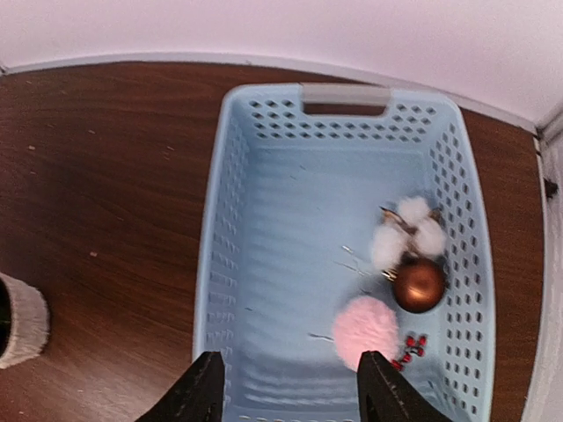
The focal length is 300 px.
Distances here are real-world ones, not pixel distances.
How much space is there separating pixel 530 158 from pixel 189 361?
0.466 metres

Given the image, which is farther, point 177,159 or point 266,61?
point 266,61

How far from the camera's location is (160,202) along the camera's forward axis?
0.306m

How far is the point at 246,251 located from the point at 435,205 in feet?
0.626

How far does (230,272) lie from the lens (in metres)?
0.245

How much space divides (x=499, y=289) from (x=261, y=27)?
1.369 ft

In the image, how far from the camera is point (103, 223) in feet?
0.990

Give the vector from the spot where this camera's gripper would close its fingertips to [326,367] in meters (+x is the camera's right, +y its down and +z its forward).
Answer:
(0.035, 0.087, 0.147)

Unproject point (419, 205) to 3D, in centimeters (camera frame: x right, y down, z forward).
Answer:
(12.3, -0.4, 25.8)

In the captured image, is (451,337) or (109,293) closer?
(451,337)

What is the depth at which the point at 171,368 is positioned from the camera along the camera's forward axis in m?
0.248

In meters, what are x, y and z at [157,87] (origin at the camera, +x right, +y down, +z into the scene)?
(-0.179, -0.169, 0.364)

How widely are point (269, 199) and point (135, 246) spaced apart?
154 millimetres

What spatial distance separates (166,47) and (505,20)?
46.2 centimetres

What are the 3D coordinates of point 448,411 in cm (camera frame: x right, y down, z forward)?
(13.9, 17.2, 18.8)

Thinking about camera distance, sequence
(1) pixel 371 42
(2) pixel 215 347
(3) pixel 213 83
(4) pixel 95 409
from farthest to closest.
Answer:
(3) pixel 213 83 > (1) pixel 371 42 > (4) pixel 95 409 > (2) pixel 215 347

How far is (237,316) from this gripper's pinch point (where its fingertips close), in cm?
17.4

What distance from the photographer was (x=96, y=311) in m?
0.268

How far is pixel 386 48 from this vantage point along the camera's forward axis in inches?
12.59

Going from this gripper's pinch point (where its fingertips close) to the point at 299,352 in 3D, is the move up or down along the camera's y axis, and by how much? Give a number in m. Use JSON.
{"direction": "down", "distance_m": 0.074}

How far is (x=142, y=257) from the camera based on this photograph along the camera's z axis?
28.7cm

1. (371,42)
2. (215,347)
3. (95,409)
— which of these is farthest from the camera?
(371,42)

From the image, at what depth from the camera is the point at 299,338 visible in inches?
9.82

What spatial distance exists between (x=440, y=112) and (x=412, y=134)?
0.041 meters

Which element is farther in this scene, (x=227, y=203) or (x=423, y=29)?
(x=423, y=29)

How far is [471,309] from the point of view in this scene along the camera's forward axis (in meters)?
0.195

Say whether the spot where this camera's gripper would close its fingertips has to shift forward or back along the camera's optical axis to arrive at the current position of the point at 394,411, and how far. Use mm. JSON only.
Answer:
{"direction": "back", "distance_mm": 35}
